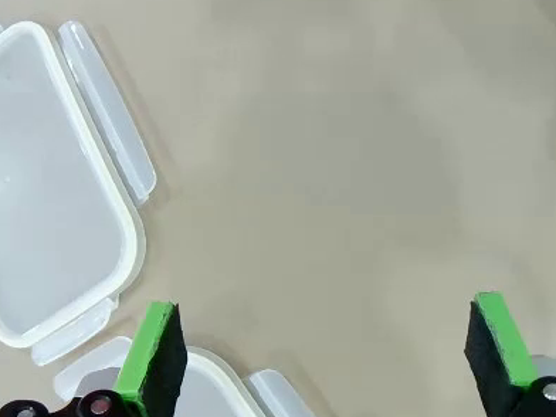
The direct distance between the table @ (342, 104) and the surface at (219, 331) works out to 132 mm.
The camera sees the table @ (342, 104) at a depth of 253 mm.
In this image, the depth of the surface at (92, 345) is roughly 277 mm.
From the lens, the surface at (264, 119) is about 261 mm away.
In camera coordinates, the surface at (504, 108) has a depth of 237 mm.
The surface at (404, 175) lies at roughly 246 mm from the camera.
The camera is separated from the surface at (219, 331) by 262 mm.
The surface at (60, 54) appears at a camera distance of 288 mm.
